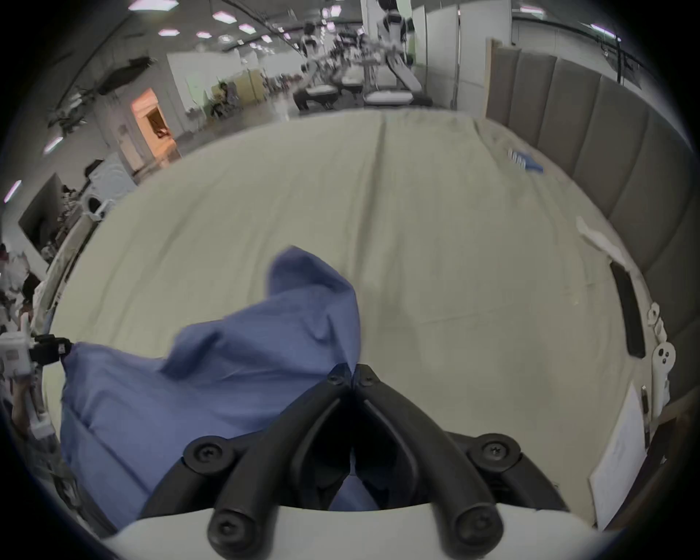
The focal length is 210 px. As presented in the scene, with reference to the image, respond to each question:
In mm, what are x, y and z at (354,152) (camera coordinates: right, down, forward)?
(9, -230, 329)

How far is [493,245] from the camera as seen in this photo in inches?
7.51

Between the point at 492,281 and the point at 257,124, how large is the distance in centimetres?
418.4

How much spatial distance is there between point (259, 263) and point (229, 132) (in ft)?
14.69

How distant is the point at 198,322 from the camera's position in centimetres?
16.9

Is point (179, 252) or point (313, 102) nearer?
point (179, 252)

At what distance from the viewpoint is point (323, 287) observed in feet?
0.66

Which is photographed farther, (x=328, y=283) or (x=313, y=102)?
(x=313, y=102)

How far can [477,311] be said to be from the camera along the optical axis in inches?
6.12

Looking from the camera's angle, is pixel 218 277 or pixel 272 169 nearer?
pixel 218 277

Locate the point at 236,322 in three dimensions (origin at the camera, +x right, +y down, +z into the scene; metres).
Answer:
(-0.096, 0.035, 0.157)

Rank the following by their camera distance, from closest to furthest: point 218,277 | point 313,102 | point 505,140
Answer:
point 218,277 → point 505,140 → point 313,102

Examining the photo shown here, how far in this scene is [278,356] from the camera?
169mm

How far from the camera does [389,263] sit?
18.9cm

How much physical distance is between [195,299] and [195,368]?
0.07 meters

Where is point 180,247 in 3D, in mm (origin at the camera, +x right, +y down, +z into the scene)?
(-249, -49, 236)

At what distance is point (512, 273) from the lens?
0.559 ft

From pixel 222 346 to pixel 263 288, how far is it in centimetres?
7.6

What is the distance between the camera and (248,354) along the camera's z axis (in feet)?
0.57

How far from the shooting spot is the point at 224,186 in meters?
0.32

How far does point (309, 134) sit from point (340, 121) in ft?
0.43

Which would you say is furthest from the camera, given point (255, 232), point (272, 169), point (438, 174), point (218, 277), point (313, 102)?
point (313, 102)

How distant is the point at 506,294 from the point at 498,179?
23.3cm
